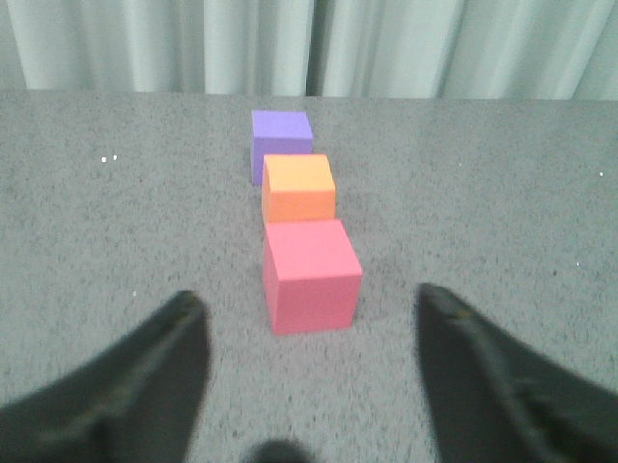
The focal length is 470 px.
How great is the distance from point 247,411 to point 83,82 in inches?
21.94

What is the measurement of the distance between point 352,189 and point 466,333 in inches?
17.03

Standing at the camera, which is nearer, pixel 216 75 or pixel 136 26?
pixel 136 26

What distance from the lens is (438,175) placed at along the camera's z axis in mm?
561

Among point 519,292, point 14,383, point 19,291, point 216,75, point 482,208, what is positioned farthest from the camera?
point 216,75

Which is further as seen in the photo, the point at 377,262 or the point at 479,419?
the point at 377,262

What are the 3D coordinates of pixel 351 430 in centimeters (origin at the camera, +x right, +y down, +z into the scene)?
(2.6, 13.9, 30.0)

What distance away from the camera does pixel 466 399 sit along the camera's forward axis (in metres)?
0.085

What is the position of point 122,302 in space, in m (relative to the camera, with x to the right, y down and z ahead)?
(-0.143, 0.070, 0.363)

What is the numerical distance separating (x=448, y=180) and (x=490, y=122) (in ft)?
0.655

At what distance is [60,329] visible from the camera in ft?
1.111

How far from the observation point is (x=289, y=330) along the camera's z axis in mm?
351

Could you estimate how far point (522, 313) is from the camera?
0.396 metres

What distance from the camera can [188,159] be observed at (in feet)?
1.755

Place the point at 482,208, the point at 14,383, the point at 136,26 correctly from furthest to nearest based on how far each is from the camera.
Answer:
the point at 136,26, the point at 482,208, the point at 14,383

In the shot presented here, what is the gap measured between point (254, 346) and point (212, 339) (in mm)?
31

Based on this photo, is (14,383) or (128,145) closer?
(14,383)

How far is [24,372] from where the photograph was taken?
0.309 meters

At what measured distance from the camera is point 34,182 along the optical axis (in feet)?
1.544

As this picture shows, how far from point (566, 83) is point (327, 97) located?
403mm

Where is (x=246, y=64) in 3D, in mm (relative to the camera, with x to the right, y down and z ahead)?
(-92, -212, 689)

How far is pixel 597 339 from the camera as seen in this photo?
1.250 feet
